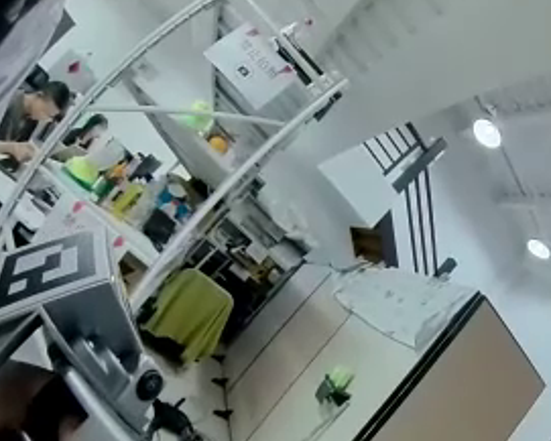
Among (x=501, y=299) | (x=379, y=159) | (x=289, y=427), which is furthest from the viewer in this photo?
(x=501, y=299)

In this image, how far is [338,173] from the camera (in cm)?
367.0

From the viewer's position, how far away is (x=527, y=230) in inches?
189.44

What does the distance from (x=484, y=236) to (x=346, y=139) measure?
4103 millimetres

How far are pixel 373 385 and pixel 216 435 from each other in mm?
1431

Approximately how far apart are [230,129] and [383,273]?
1.488 metres

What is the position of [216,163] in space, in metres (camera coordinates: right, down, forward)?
(-0.214, -0.206, 1.226)

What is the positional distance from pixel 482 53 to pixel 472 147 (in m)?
4.827

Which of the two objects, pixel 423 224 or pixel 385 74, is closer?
pixel 385 74

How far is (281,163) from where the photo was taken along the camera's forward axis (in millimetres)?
4334

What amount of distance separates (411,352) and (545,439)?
400.6cm

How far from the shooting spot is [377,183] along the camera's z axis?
373.9 cm

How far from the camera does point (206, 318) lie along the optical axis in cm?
263.3

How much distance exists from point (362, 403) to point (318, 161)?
2657mm

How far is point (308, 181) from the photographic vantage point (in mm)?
4213

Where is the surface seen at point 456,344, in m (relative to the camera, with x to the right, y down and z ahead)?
(0.737, 0.498, 1.051)

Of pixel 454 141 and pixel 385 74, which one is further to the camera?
pixel 454 141

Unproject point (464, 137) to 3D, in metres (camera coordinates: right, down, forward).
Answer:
(3.169, -1.714, 4.961)

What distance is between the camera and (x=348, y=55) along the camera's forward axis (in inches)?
92.82

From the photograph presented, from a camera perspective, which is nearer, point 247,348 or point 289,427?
point 289,427

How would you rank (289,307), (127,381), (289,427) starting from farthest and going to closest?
(289,307), (289,427), (127,381)

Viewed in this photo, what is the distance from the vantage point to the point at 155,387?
162mm

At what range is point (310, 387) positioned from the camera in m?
1.666
